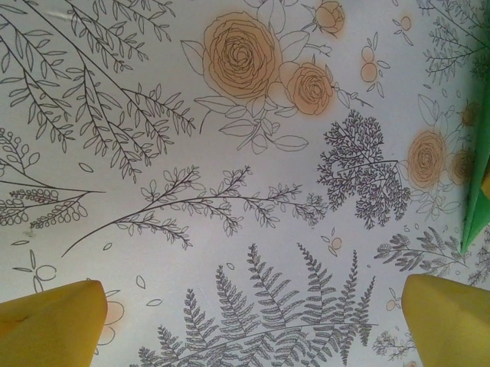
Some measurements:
Prompt: Where do I need to move, side to side and up and down, to be pointing at the paper at column 145, row 107? A rough figure will do. Reply in plain English.
Response: That's 0.04 m left and 0.05 m up.

Prompt: In gripper-forward terms, how far away is the paper at column 145, row 107 from the tips? A rough figure will do. Reply in plain English.
Response: That'd be 0.06 m.

